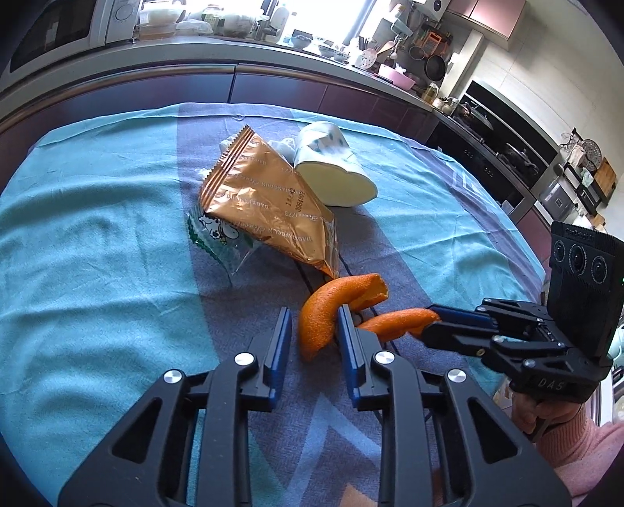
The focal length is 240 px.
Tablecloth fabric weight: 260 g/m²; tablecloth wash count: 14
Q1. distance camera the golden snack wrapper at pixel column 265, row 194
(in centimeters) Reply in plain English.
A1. 13.6 cm from the camera.

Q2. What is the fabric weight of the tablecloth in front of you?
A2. The tablecloth's fabric weight is 260 g/m².

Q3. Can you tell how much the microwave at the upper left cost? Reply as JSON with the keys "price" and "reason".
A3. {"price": null, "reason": "The price can't be told from the photo."}

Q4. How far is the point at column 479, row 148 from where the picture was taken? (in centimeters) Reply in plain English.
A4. 117.8 cm.

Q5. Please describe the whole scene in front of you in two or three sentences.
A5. A table covered with a blue and purple cloth holds a small pile of rubbish, including a shiny wrapper, a tipped cup and some orange peel. Black gripper jaws reach in from the bottom, and a person's hand holds another gripper on the right. Behind the table is a kitchen with a counter, cabinets, hanging utensils and a window.

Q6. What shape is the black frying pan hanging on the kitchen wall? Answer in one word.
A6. Round

